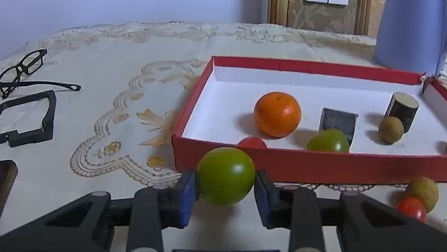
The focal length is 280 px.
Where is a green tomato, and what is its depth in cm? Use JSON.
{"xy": [226, 175], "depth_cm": 13.4}
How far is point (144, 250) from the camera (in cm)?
6.1
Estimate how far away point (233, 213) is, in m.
0.178
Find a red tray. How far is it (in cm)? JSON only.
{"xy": [335, 166], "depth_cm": 18.8}
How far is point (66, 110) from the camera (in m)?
0.297
